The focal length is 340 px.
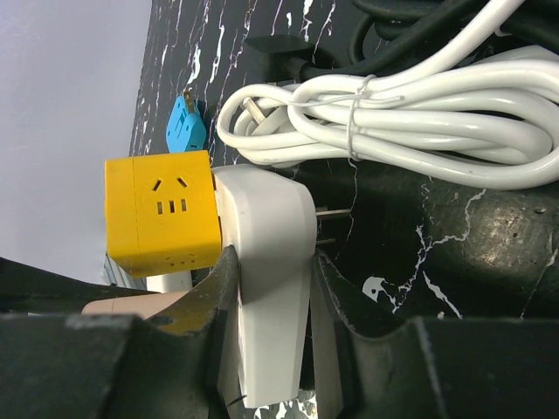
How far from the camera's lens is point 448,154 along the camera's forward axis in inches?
5.01

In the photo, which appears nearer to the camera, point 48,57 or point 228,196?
point 228,196

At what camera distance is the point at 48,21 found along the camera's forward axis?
20.02 inches

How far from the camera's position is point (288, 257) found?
13.4 centimetres

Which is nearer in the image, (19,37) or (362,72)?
(362,72)

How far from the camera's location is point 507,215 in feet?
0.393

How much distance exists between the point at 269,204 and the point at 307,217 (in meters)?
0.015

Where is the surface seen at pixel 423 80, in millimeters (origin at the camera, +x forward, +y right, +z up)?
(113, 47, 44)

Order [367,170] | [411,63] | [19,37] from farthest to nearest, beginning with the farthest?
[19,37] > [367,170] > [411,63]

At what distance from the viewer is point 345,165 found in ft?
0.599

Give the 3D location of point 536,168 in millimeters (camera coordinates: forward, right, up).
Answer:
(92, 69, 12)

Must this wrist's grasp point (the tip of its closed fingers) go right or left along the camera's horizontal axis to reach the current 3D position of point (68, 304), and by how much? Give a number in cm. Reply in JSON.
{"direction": "left", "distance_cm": 10.5}

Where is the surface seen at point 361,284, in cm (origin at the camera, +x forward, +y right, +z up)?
(10.2, 2.3, -2.1)

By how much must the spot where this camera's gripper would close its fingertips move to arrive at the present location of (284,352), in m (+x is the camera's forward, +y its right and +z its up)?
(0.015, 0.002, -0.048)

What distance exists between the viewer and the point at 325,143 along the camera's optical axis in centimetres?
14.5

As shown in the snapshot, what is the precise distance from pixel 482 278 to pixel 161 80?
458mm

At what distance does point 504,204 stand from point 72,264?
74.5 cm

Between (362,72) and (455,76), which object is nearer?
(455,76)

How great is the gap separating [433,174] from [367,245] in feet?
0.194

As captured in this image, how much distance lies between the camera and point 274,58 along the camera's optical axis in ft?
0.622

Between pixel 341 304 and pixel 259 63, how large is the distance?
0.499 feet

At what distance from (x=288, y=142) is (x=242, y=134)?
47mm

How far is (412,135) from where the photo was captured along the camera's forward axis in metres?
0.122

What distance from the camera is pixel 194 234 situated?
18.5 centimetres

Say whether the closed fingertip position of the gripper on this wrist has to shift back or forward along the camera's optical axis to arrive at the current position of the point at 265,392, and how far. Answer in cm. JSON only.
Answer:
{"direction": "forward", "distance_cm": 2.2}

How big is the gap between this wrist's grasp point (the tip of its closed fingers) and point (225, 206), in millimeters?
34

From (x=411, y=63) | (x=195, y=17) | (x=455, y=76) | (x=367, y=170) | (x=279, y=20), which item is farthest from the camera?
(x=195, y=17)
